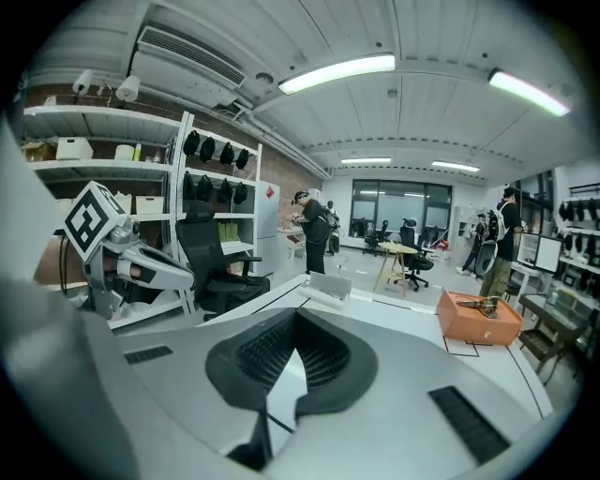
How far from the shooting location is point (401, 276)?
6.189 ft

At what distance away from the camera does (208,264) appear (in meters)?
0.99

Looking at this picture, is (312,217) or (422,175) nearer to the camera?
(312,217)

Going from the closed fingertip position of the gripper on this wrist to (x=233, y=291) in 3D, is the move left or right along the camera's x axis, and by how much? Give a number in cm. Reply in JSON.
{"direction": "left", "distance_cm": 37.4}

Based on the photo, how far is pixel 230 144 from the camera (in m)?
1.32

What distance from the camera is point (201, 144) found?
1.25m

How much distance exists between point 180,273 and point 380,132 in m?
3.66

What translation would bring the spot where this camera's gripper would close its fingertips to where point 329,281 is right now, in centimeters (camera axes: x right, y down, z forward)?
(11.4, 10.1, 38.2)

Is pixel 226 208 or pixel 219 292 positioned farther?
pixel 226 208

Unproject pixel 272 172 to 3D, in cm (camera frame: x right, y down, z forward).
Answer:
(-60.9, -146.7, 296.2)

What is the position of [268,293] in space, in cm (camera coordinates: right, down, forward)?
(-10.4, 18.5, 44.9)

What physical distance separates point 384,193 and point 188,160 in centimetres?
540.6

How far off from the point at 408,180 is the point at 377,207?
145.0 cm

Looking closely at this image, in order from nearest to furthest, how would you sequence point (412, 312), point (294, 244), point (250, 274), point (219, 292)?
point (412, 312)
point (219, 292)
point (250, 274)
point (294, 244)

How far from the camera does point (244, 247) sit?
1799mm

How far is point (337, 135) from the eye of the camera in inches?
108.47

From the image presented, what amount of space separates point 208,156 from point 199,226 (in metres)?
0.75

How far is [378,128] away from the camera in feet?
7.28

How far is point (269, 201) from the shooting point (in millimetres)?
2116

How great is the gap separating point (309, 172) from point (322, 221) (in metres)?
3.03

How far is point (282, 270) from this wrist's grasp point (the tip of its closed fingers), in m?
2.65

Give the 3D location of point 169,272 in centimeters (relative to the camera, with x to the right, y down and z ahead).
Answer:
(-16.4, 4.2, 13.8)

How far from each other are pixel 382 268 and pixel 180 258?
2.60 metres

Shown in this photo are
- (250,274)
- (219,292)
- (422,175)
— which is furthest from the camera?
(422,175)

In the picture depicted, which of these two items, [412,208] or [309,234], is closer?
[309,234]

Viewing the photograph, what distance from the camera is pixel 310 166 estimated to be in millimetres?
3878

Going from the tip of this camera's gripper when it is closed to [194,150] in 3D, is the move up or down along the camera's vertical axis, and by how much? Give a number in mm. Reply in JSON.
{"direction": "up", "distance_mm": 893}
